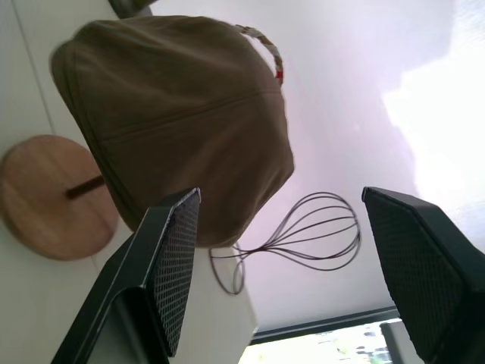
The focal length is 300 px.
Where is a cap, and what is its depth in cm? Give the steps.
Position in the image: (179, 113)
Edges: (98, 165), (274, 76)
Size in the image = √((274 − 98)² + (165 − 76)²) = 197 px
Physical size ≈ 13.7 cm
Depth = focal length × physical size ÷ size in the image = 300 × 13.7 ÷ 197 = 20.9 cm
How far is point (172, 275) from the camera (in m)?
0.072
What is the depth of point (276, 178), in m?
0.230
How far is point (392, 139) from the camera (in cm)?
65.8
